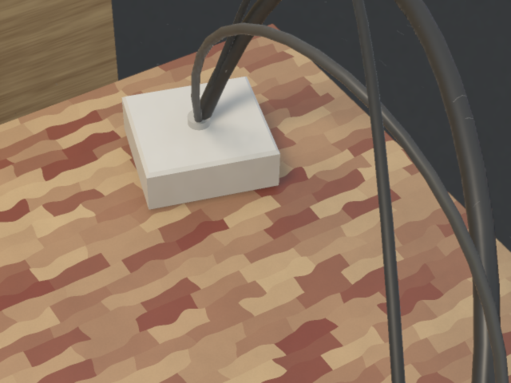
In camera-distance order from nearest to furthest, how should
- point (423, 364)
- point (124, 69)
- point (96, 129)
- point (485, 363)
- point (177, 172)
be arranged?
point (485, 363), point (423, 364), point (177, 172), point (96, 129), point (124, 69)

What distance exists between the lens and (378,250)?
64.7 centimetres

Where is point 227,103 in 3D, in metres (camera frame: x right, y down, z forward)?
(-0.017, -0.054, 0.689)

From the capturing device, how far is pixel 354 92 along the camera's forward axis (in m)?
0.42

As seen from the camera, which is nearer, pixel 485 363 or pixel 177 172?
pixel 485 363

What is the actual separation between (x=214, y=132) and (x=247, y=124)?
2.1 cm

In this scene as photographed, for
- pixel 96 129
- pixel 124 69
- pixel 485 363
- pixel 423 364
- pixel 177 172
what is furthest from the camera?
pixel 124 69

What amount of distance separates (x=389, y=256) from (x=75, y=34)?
2.596ft

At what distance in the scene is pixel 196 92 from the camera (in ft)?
2.02

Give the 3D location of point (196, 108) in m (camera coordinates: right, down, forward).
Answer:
(-0.034, -0.047, 0.644)

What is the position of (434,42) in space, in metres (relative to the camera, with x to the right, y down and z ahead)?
(0.078, -0.065, 0.492)

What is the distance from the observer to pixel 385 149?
37.2cm

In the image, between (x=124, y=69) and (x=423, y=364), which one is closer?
(x=423, y=364)

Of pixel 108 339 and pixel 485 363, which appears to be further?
pixel 108 339

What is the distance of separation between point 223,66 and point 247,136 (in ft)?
0.14

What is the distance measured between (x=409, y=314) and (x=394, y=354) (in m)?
0.28

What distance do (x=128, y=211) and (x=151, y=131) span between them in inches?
1.93

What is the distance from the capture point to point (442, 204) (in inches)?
16.04

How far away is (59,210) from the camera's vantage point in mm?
665

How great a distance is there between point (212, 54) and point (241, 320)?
0.749ft

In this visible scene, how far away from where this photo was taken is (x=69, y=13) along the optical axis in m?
1.07

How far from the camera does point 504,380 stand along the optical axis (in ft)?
1.34

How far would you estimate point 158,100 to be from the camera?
0.69m
